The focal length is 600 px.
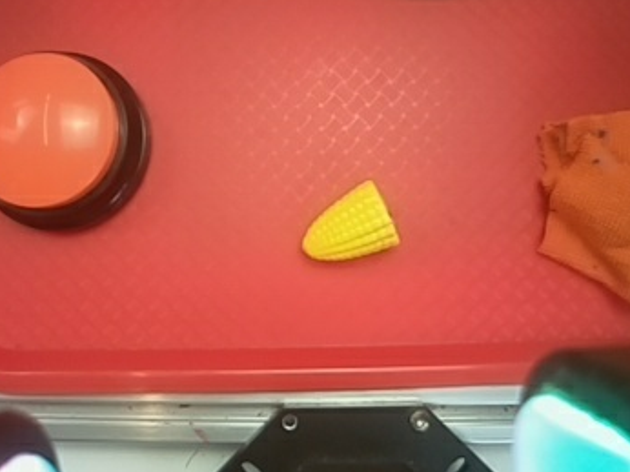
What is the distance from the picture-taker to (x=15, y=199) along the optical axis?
0.834 feet

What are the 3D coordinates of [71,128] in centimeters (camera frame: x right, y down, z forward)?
(-10.6, -4.7, 25.8)

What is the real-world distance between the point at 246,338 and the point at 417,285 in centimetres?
8.7

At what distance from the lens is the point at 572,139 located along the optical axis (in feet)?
0.943

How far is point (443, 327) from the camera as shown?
295mm

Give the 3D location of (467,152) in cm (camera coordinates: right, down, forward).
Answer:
(7.6, -4.2, 30.2)

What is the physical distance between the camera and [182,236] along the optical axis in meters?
0.294

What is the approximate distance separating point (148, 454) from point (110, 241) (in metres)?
0.107

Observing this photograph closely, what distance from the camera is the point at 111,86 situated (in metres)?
0.269

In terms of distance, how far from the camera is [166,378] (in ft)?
0.908

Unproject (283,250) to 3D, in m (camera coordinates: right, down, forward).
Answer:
(-0.015, 0.007, 0.295)

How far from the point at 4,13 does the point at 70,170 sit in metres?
0.111

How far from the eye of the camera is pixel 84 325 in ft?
0.950

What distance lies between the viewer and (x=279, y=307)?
0.293 metres

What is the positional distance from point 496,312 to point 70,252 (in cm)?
21.2

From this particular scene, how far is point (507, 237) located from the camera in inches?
11.78

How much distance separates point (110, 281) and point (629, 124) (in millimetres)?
256

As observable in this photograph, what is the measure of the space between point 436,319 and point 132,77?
0.636 feet
